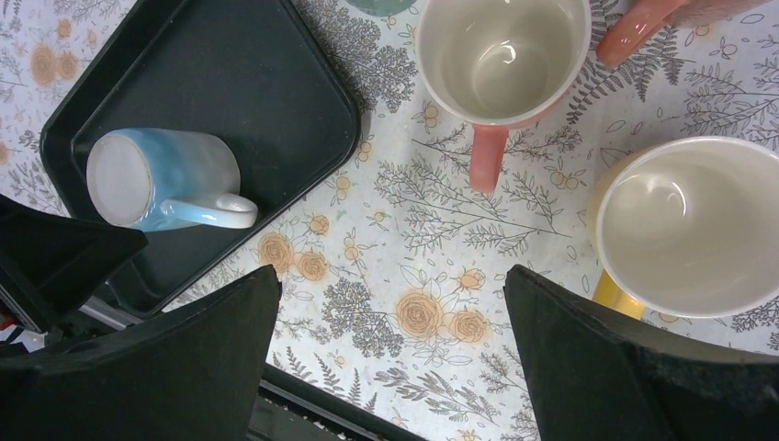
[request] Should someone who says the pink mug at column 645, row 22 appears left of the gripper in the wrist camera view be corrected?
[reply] yes
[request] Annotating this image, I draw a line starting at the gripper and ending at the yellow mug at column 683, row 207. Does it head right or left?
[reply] right
